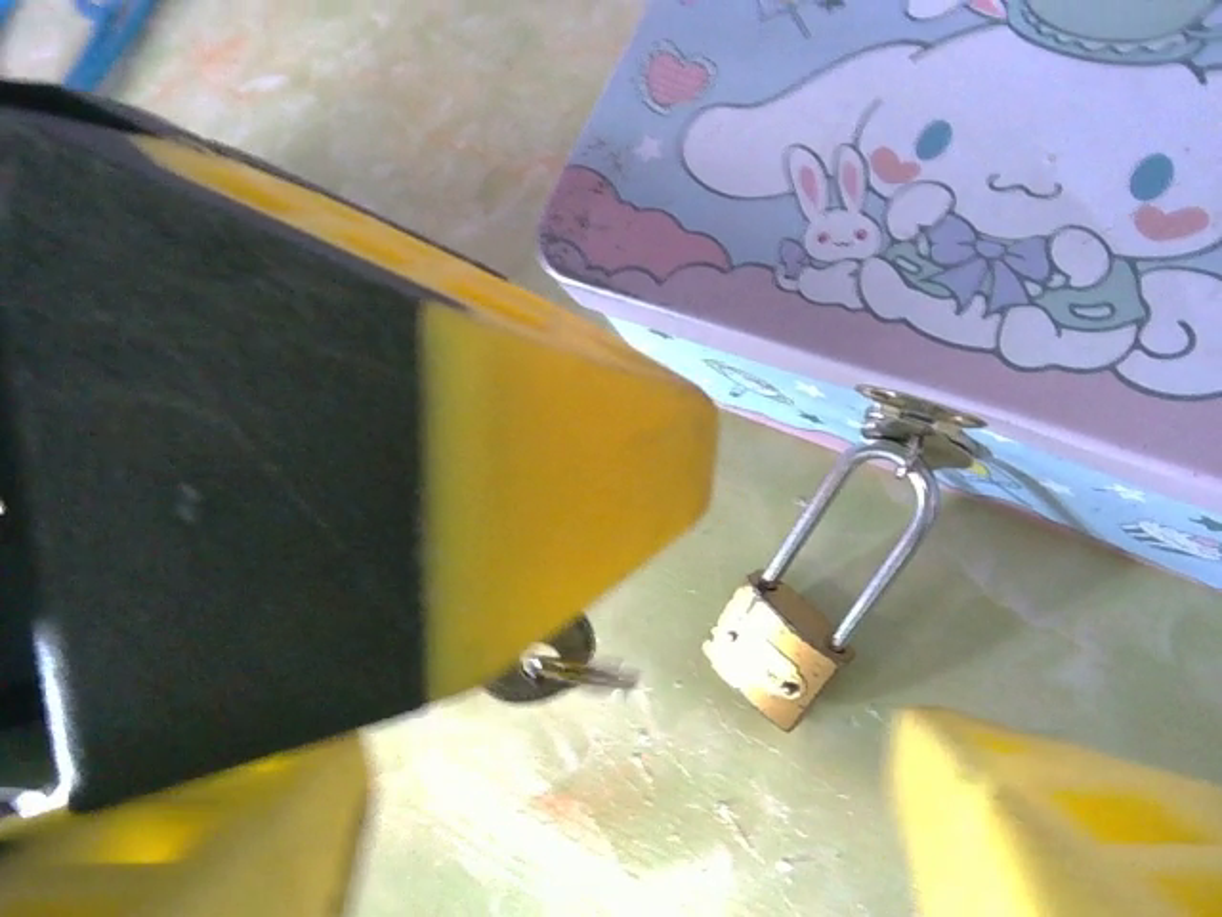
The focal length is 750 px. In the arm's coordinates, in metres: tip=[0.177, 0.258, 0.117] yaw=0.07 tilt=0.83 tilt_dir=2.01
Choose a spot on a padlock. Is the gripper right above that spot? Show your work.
Padlock: at (774, 656)
Spot straight below the gripper: (778, 728)
Error right in the picture ≈ 0.002 m
Error up in the picture ≈ 0.016 m
Picture right, in the arm's axes = (cos(yaw), sin(yaw)) = (cos(0.07), sin(0.07)) = (0.998, 0.070)
Picture up, in the arm's axes = (-sin(yaw), cos(yaw)) = (-0.070, 0.998)
Move = error right × picture right + error up × picture up = 0.002 × (0.998, 0.070) + 0.016 × (-0.070, 0.998) = (0.001, 0.016) m
New position = tip + move = (0.177, 0.258) + (0.001, 0.016) = (0.178, 0.274) m
Length of the move = √(0.001² + 0.016²) = 0.016 m
Lined up (within 0.02 m)? 0.016 < 0.02, so yes
